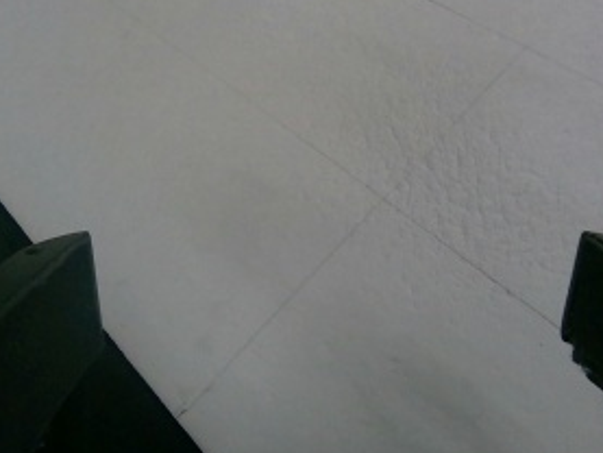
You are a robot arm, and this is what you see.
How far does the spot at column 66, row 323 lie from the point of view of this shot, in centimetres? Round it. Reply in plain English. The z-distance from the camera to the spot at column 66, row 323 is 8 centimetres.
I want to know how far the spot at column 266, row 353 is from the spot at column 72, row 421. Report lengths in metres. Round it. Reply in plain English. The vector from the spot at column 266, row 353 to the spot at column 72, row 421 has a length of 0.08 metres.
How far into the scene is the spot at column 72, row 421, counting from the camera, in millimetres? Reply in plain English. Relative to the camera, the spot at column 72, row 421 sits at a depth of 169 millimetres.
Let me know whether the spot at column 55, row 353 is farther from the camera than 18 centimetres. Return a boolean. false
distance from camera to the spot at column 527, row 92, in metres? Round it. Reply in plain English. The estimated depth of the spot at column 527, row 92 from the camera is 0.19 metres.
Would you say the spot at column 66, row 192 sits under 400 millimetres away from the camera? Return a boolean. true
